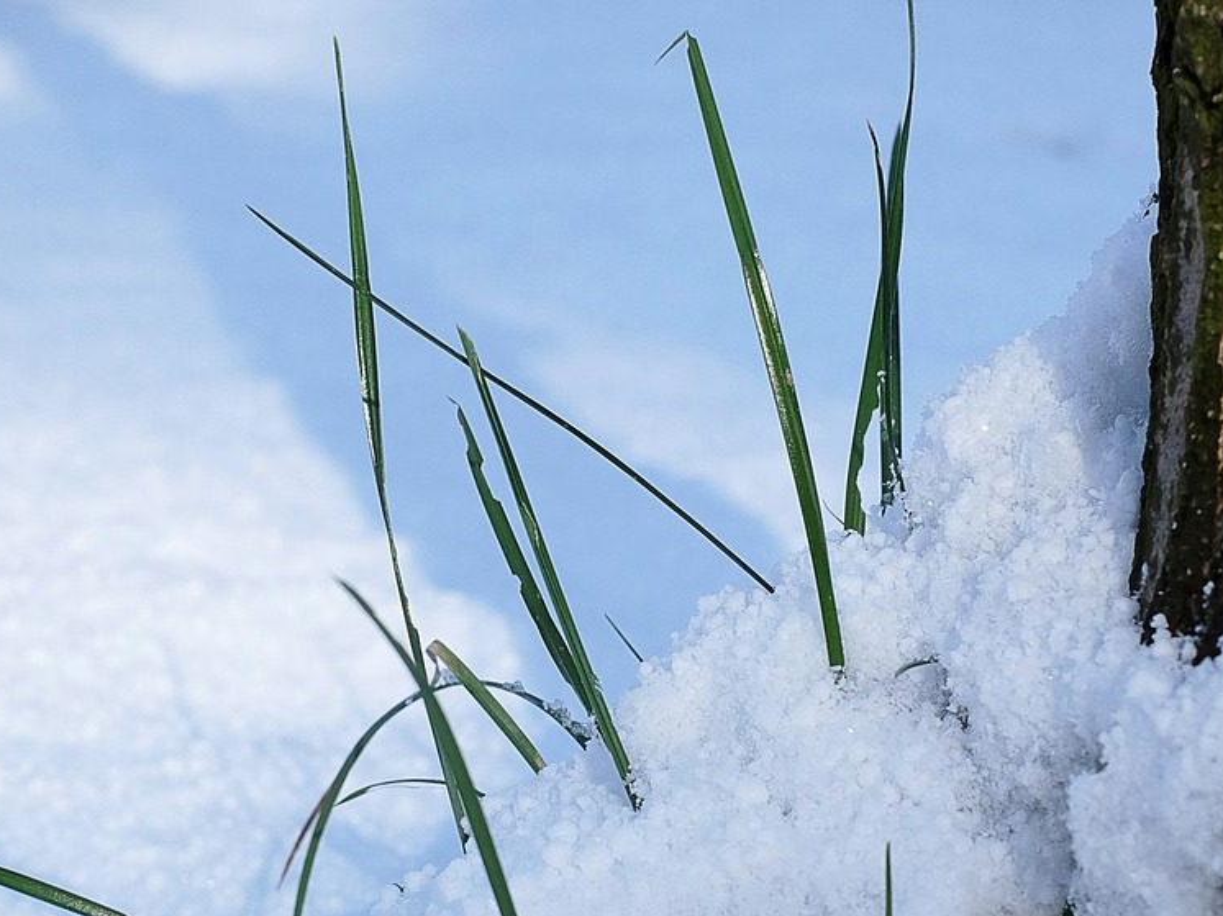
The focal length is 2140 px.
- the blade of grass near (374, 366) distance to camera: 35.1cm
